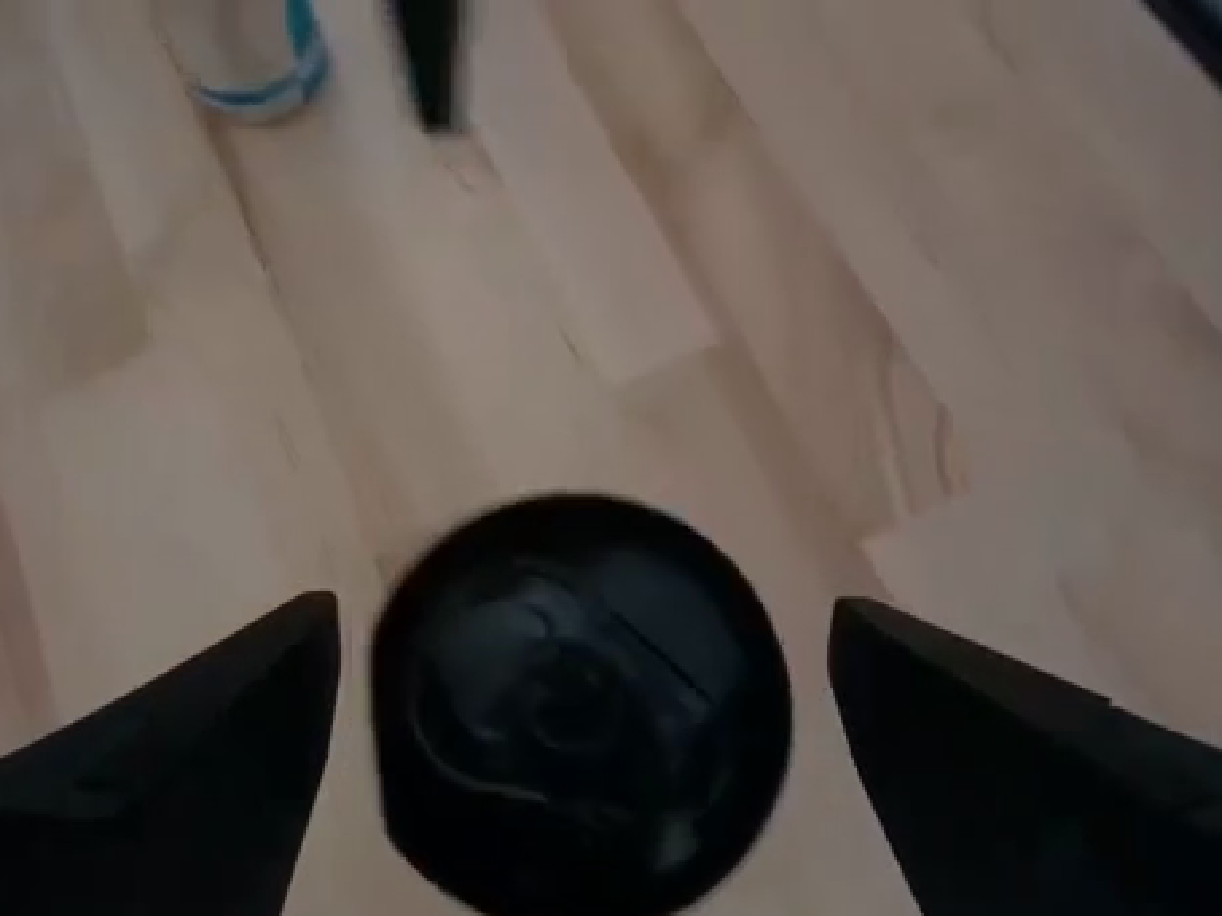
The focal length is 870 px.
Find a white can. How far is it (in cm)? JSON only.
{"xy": [245, 44], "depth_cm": 32.0}
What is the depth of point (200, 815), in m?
0.066
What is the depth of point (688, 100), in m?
0.324
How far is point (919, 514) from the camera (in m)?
0.271
